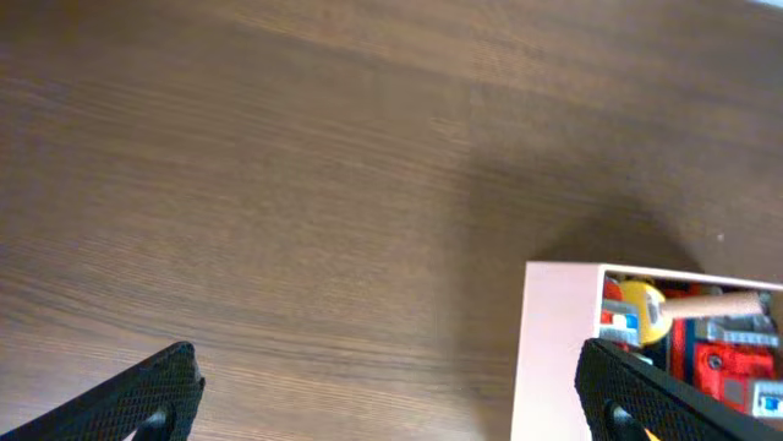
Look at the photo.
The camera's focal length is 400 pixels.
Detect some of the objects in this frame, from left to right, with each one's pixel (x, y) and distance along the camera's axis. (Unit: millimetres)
1. white box: [562, 301], 282 mm
2. red toy block: [724, 373], 290 mm
3. wooden stick: [748, 303], 272 mm

